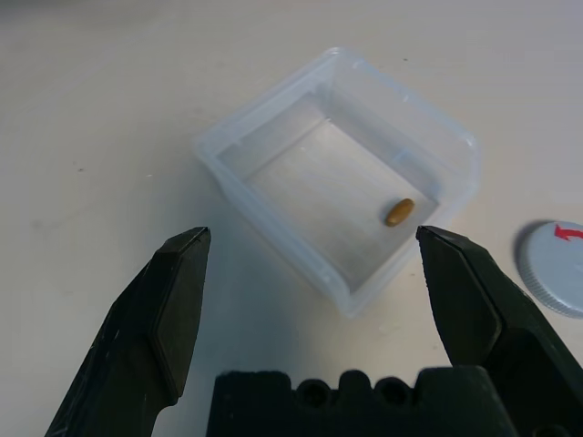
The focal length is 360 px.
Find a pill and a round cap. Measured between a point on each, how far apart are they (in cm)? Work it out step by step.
Pill: pixel (402, 209), depth ≈ 20.5 cm
Round cap: pixel (551, 252), depth ≈ 19.2 cm
Difference in the image plane ≈ 8.1 cm
Depth difference = 20.5 - 19.2 = 1.3 cm
Distance = √(difference in the image plane² + depth difference²) = √(8.1² + 1.3²) = 8.2 cm
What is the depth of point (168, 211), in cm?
21.2
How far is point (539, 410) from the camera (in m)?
0.071
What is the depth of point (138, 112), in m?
0.249
